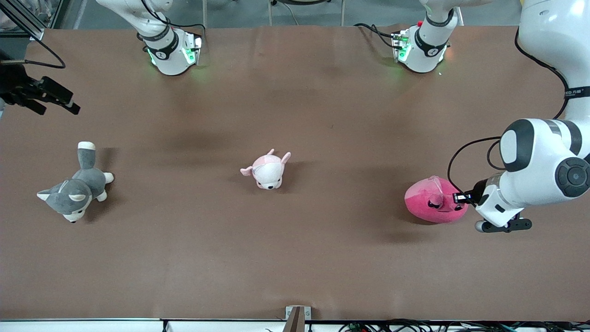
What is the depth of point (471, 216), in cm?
106.1
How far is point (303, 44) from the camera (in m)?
1.330
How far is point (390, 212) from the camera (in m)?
1.072
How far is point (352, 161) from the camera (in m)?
1.144
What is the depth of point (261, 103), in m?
1.240
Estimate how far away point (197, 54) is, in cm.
133.2
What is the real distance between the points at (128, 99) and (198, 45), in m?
0.380
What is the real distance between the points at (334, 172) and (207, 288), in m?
0.590
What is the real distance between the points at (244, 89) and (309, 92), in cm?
27.1
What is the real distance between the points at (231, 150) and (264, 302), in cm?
55.4
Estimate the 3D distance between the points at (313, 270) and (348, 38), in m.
0.983
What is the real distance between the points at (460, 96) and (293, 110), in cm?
68.0
